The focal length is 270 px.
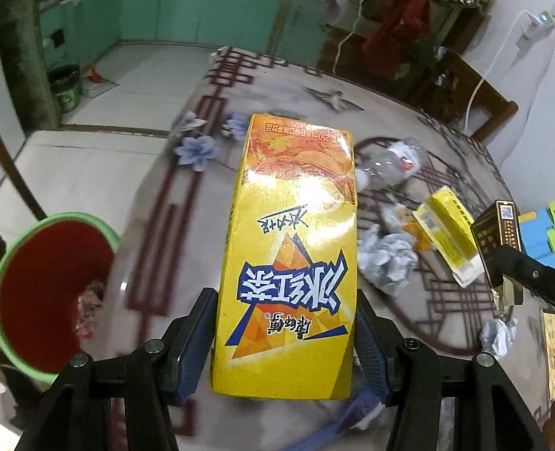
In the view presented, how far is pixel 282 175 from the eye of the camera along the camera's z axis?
0.118 metres

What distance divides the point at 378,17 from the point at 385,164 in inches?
32.95

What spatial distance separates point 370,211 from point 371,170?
2.30 inches

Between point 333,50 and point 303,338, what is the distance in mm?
1190

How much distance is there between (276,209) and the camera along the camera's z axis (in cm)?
11.2

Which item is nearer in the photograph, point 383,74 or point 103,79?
point 383,74

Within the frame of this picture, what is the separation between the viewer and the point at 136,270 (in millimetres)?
234

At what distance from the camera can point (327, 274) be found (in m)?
0.105

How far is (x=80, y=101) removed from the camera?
1330 mm

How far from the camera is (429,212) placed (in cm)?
36.7

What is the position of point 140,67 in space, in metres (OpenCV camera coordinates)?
(-1.105, -1.257, 1.671)

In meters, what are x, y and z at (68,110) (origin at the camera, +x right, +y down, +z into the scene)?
(-1.380, -0.743, 1.240)

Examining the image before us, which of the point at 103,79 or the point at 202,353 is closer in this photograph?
the point at 202,353

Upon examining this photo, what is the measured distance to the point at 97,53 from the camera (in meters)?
1.565

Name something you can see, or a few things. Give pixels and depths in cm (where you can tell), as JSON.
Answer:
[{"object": "yellow tea carton", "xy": [292, 249], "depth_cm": 10.7}, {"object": "tabletop", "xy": [163, 266], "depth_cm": 24.4}, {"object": "green-rimmed bin", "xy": [45, 292]}]

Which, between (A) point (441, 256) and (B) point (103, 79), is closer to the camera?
(A) point (441, 256)

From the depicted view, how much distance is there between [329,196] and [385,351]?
0.231ft

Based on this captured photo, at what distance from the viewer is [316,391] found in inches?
3.53
